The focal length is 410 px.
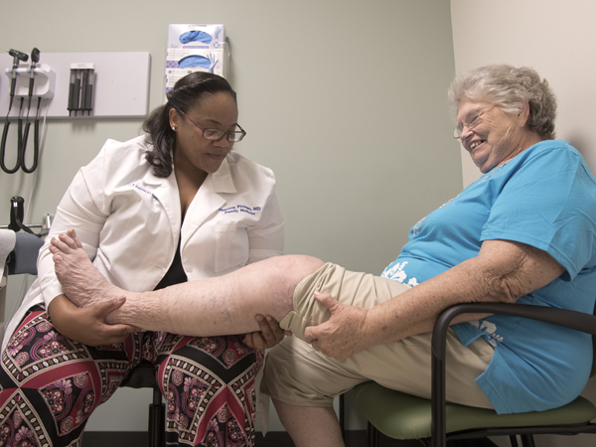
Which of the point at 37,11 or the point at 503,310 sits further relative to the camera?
the point at 37,11

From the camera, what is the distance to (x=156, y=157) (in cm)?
139

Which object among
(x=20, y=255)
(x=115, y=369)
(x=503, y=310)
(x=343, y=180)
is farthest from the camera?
(x=343, y=180)

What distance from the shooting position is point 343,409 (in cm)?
146

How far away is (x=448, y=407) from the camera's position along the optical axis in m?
0.91

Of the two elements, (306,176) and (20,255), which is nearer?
(20,255)

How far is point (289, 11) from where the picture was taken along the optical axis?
6.81 feet

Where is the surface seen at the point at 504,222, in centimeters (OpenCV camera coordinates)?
(46, 0, 91)

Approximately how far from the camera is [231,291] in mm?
995

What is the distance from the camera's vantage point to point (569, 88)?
1.25m

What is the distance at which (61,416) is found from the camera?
3.09ft

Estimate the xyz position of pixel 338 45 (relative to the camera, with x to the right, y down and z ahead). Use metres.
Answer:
(0.20, -0.89, 2.05)

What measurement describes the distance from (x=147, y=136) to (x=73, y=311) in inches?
26.9

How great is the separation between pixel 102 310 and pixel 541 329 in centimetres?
104

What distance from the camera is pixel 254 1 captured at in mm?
2082

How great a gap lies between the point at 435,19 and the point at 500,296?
1717 mm

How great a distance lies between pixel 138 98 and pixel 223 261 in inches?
45.1

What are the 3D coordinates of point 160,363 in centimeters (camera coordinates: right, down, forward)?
(-35, 36, 106)

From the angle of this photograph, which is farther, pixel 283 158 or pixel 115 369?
pixel 283 158

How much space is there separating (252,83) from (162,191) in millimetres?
957

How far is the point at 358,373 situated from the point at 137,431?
1295 mm

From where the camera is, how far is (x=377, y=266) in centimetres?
198

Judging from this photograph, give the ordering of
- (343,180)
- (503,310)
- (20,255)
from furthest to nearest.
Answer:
1. (343,180)
2. (20,255)
3. (503,310)
